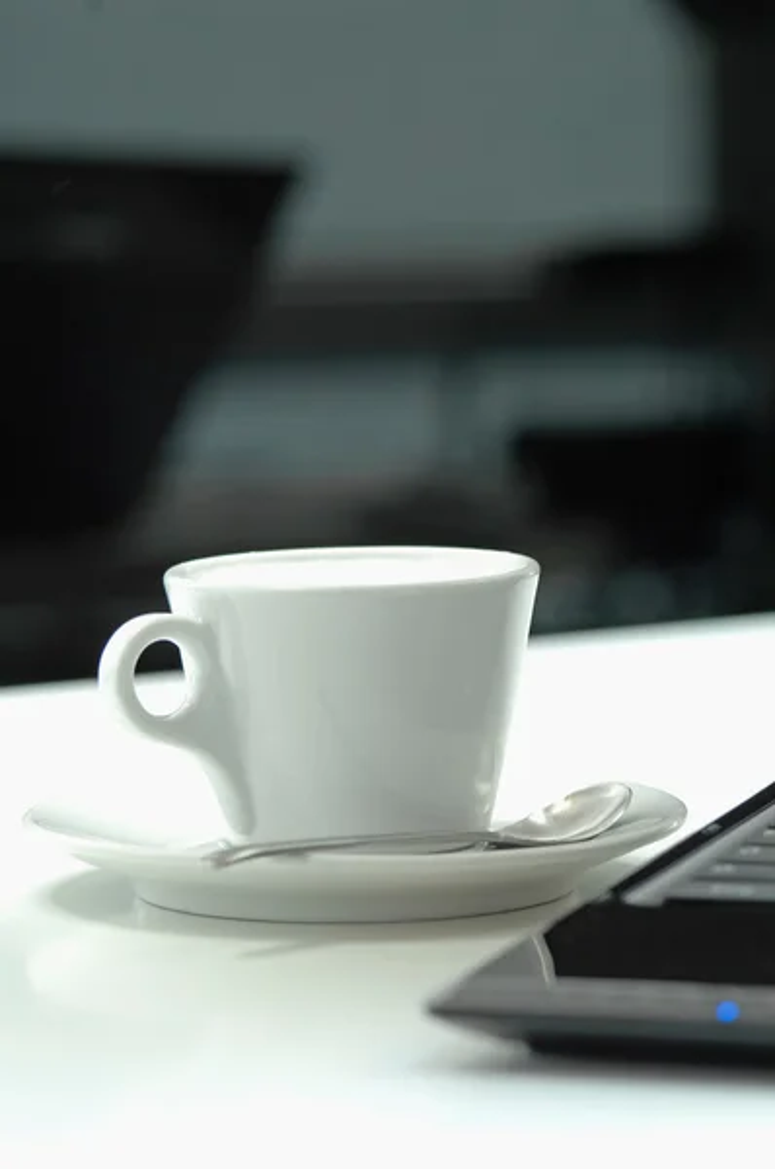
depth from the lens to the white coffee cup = 69 cm
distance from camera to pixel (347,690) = 69 cm
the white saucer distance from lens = 65 cm
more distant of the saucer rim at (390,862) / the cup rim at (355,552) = the cup rim
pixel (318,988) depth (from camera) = 62 cm
